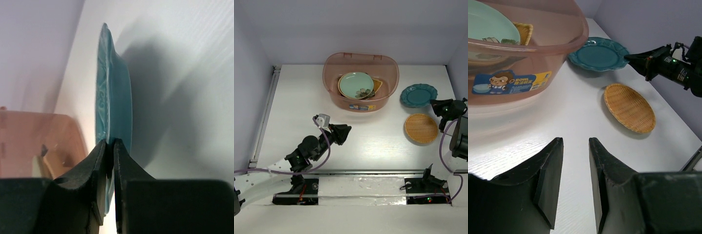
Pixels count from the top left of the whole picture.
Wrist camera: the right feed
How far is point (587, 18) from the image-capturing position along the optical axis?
85.7 centimetres

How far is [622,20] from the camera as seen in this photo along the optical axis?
0.800 m

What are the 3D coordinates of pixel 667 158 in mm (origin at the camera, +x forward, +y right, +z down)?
(525, 227, 115)

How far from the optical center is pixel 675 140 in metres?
0.600

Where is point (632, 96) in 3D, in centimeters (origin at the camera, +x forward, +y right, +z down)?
(60.5, 15.0, -6.5)

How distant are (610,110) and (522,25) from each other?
0.995ft

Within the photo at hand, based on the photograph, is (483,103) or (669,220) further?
(483,103)

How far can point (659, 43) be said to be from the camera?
2.350ft

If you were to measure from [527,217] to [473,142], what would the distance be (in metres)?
0.293

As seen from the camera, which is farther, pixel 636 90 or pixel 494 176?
pixel 636 90

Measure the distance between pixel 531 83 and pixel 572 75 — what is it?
0.213 m

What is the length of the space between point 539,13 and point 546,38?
0.224 ft

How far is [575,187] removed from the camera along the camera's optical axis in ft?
1.128

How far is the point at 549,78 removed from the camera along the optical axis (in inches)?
15.60

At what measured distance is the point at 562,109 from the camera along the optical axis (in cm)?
44.7

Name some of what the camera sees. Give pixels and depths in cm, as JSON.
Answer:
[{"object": "bin", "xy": [547, 53], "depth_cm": 28.7}]

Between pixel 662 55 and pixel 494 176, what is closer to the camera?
pixel 494 176

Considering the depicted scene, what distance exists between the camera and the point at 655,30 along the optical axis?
0.717 metres
